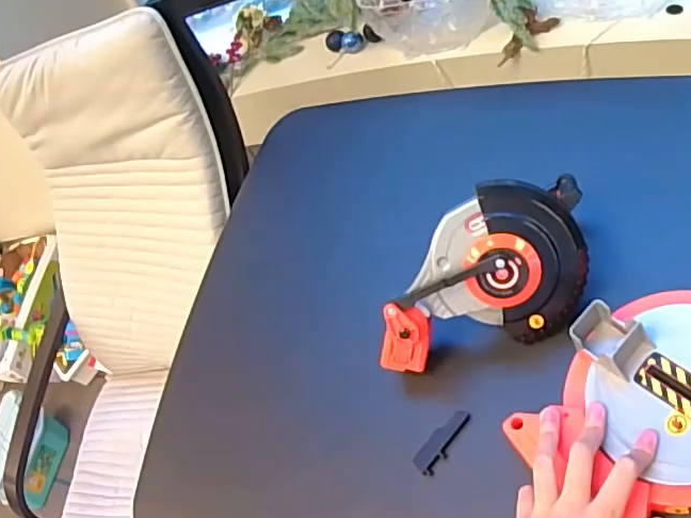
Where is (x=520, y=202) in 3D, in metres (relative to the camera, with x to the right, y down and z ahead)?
(0.143, -0.046, 0.525)

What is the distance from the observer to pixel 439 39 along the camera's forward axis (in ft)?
4.425

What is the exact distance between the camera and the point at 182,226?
3.425ft

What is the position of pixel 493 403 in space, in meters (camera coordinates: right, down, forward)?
(0.125, 0.125, 0.548)

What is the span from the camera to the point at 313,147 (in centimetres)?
85.5

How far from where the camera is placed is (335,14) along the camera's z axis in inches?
59.61

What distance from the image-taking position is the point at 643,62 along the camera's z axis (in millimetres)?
1225

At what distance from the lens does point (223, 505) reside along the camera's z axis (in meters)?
0.621

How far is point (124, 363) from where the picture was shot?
1.212 metres

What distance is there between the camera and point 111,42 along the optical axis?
87.1 centimetres

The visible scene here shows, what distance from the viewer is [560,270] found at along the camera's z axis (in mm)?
517
